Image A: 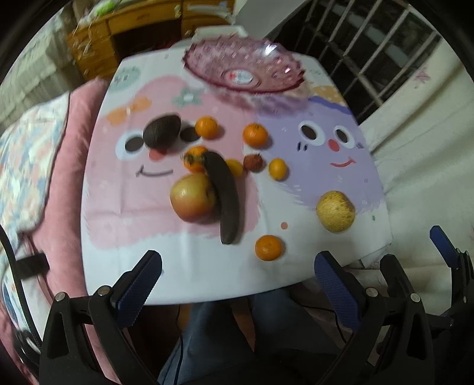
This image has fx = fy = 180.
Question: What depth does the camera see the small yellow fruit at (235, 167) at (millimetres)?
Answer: 282 mm

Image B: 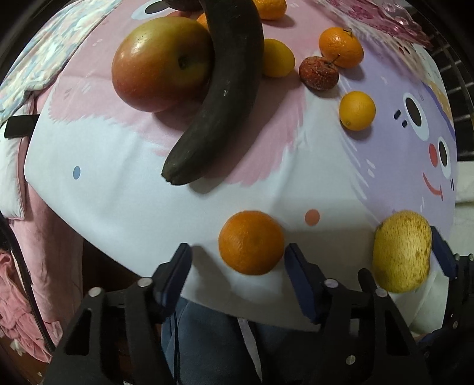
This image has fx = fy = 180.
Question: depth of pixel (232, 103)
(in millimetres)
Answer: 94 mm

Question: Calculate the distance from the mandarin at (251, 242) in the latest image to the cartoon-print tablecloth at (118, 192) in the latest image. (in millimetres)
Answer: 110 mm

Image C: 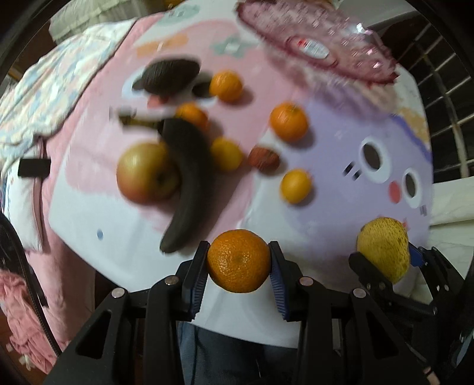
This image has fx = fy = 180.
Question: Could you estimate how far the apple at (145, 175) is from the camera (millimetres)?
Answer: 131 mm

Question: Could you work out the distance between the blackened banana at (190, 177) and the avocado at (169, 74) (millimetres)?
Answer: 131 mm

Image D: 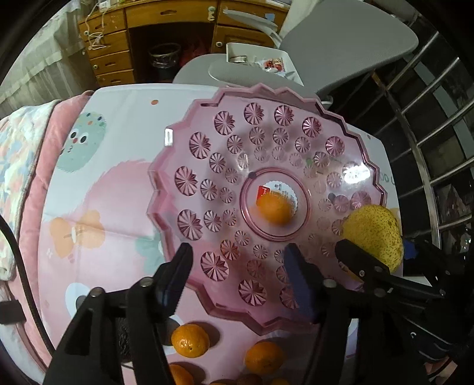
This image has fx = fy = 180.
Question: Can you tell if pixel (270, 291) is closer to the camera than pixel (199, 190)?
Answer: yep

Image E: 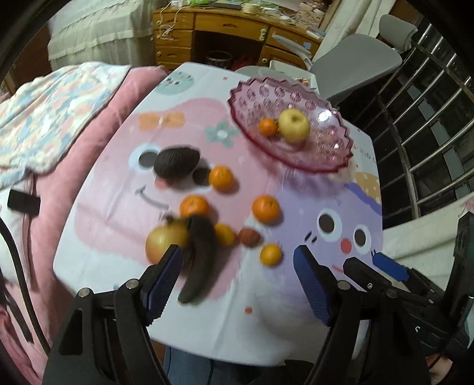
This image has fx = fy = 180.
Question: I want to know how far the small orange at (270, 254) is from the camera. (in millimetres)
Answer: 257 mm

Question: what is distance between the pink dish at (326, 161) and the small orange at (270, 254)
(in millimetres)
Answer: 212 mm

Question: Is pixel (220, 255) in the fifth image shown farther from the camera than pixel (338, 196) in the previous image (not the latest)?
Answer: yep

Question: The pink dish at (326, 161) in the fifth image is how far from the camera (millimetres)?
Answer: 324 mm

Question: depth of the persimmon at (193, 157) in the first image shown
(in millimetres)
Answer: 203 mm

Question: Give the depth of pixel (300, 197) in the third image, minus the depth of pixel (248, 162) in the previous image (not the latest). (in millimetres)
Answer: -68 mm

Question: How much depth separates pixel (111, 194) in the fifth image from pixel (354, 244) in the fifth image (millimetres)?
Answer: 46 mm

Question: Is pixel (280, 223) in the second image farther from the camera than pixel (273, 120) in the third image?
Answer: nope

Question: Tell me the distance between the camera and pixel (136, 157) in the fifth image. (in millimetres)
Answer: 303 mm

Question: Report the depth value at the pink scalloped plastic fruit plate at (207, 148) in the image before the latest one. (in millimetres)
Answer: 191 mm

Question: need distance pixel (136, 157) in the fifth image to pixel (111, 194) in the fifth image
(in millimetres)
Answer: 83 mm

